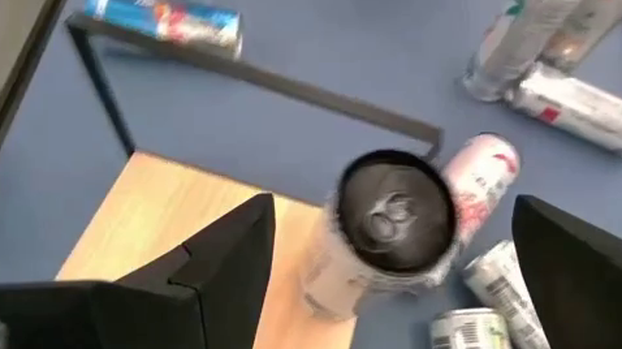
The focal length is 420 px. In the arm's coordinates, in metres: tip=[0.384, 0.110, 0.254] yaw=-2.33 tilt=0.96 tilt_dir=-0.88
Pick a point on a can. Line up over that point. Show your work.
Can: at (387, 219)
Where the gripper would land: (323, 339)
Error right in the image ≈ 0.009 m
Error up in the image ≈ 0.021 m
Image right, in the arm's axes = (cos(yaw), sin(yaw)) = (cos(-2.33), sin(-2.33)) = (-0.688, -0.725)
Image up, in the arm's axes = (-sin(yaw), cos(yaw)) = (0.725, -0.688)
Move = error right × image right + error up × image up = 0.009 × (-0.688, -0.725) + 0.021 × (0.725, -0.688) = (0.009, -0.021) m
Goal = tip + move = (0.384, 0.110) + (0.009, -0.021) = (0.393, 0.089) m
Length of the move = √(0.009² + (-0.021)²) = 0.023 m
Lined up before the move (within 0.02 m)? 0.023 ≥ 0.02, so no
